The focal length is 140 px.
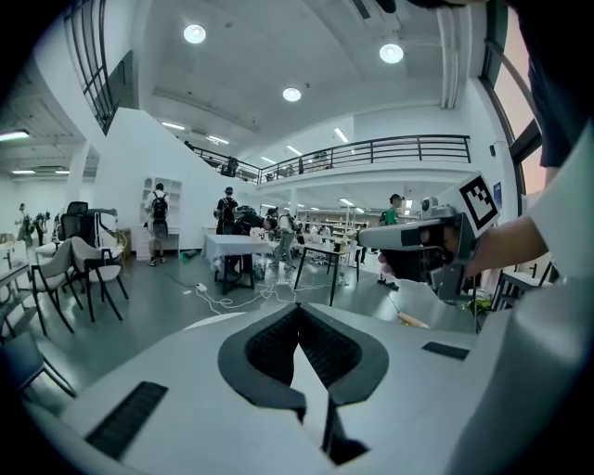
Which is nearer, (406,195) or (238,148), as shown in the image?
(406,195)

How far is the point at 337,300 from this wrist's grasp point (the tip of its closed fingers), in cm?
227.5

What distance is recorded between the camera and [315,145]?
279.84 inches

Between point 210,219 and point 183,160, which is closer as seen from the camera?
point 183,160

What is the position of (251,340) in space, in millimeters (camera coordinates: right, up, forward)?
(-37, -91, 99)

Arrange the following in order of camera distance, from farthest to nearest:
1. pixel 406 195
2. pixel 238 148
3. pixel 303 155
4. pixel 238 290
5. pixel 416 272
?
1. pixel 238 148
2. pixel 303 155
3. pixel 406 195
4. pixel 238 290
5. pixel 416 272

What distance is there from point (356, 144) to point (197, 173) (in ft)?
16.342

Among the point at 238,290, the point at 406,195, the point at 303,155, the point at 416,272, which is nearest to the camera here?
the point at 416,272

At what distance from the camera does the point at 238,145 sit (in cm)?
790.4

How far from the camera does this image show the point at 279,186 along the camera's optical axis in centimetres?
603.7

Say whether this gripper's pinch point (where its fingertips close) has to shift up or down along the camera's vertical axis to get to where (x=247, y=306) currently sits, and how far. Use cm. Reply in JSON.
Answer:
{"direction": "down", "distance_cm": 91.8}

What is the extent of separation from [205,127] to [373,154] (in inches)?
330.98

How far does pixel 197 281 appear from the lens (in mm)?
2050

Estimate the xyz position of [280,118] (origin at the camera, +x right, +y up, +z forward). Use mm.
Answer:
(-673, 5258, 5405)

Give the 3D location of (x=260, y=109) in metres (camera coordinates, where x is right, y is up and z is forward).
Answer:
(-1.552, 5.472, 4.937)

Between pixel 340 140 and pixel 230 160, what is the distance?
218.26 inches

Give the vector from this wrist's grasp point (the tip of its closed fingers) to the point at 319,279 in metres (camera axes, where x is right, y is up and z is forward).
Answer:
(0.507, -0.957, 2.754)

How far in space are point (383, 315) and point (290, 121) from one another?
7.483 metres

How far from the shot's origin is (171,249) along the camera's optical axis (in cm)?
319.8

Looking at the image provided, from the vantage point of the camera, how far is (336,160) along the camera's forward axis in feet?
15.176

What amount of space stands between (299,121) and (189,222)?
5.956m

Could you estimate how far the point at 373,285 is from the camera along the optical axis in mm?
2630

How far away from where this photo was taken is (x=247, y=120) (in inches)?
223.67

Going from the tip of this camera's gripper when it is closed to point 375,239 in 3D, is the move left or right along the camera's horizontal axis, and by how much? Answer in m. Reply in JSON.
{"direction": "right", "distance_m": 0.095}

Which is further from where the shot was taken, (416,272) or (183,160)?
(183,160)

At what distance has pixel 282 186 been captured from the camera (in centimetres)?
593.5

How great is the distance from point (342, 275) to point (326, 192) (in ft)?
12.035
